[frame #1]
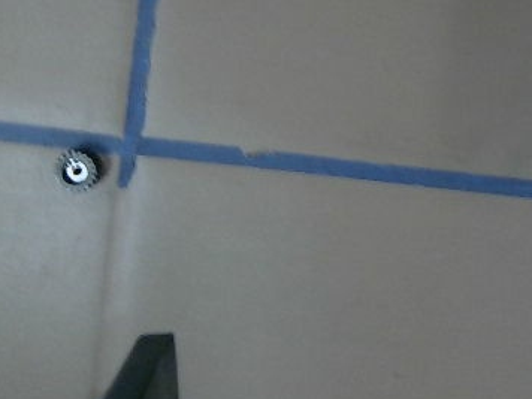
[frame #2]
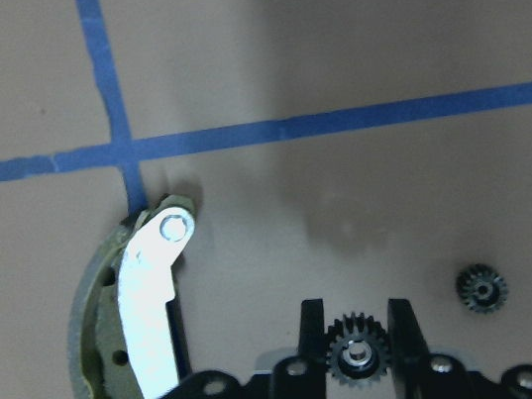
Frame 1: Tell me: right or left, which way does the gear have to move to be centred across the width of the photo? Right
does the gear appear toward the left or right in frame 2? Right
